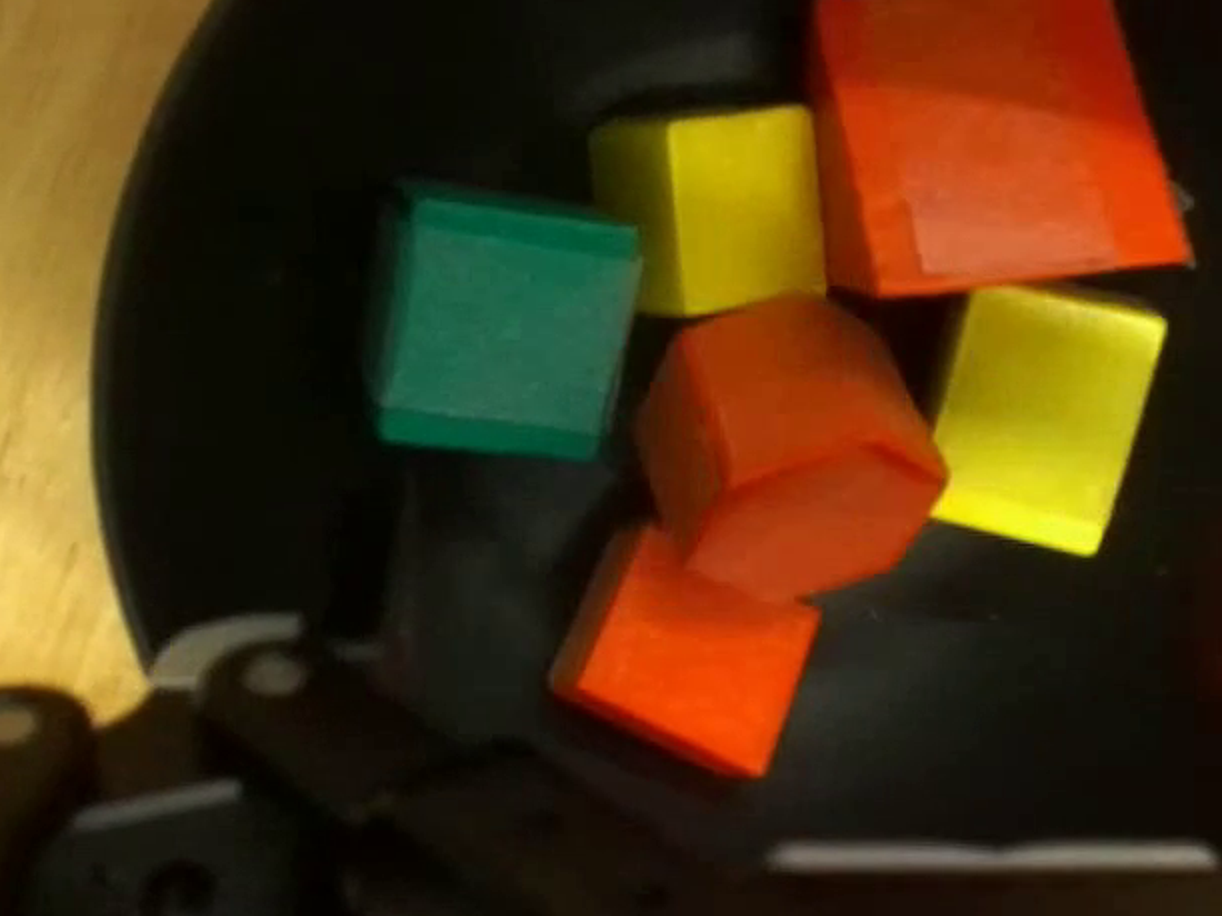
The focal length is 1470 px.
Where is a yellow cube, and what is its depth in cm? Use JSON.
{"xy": [709, 175], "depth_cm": 19.9}
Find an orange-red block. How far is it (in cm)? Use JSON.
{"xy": [781, 431], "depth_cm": 19.4}
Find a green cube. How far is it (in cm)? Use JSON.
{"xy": [505, 271], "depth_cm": 19.3}
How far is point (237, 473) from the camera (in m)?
0.190
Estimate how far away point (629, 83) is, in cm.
21.1
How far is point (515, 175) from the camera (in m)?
0.214
